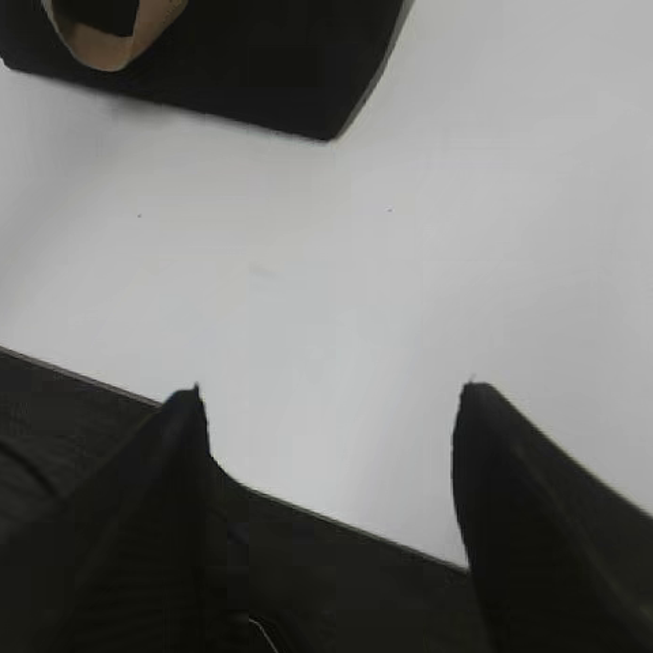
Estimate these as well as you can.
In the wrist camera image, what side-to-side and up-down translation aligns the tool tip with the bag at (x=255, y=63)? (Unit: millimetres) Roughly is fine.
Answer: left 37 millimeters, then up 40 millimeters
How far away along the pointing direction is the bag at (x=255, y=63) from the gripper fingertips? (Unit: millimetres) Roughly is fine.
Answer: 293 millimeters
